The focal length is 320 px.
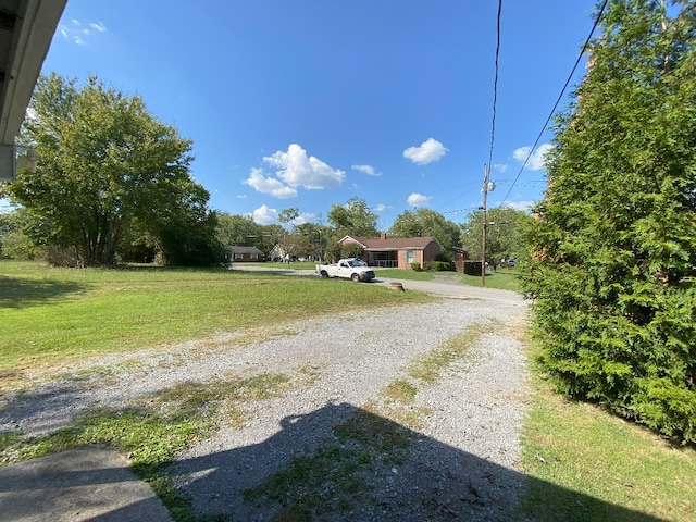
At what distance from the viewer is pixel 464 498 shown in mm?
2285

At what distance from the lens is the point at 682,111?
2969 millimetres

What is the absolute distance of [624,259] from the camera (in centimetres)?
326

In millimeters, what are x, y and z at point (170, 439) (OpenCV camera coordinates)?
(-1586, 1596, 2871)

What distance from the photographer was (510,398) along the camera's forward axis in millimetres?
4035

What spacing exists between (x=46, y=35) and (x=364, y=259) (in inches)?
1455

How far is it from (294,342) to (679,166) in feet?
19.2

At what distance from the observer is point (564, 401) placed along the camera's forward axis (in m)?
3.94

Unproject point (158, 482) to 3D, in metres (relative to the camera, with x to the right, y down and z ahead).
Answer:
(-1.38, 1.61, 2.34)

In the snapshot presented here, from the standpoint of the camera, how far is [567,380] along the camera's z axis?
3.89 m

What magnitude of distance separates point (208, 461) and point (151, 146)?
77.2ft

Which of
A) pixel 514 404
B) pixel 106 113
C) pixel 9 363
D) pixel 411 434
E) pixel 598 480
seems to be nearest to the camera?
pixel 598 480

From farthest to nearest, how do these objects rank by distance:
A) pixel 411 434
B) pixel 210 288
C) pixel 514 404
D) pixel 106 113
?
pixel 106 113 → pixel 210 288 → pixel 514 404 → pixel 411 434

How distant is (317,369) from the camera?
15.9 feet

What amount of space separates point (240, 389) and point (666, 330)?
14.7ft

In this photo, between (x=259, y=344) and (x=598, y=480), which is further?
(x=259, y=344)

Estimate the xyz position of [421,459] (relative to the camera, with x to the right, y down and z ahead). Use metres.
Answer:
(0.62, 1.68, 2.72)

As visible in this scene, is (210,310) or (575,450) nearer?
(575,450)

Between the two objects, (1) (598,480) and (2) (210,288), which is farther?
(2) (210,288)

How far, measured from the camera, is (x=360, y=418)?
3.40 metres

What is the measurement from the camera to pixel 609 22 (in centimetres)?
403

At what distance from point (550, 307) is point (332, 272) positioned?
61.1 ft

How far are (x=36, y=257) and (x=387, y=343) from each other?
37609 millimetres
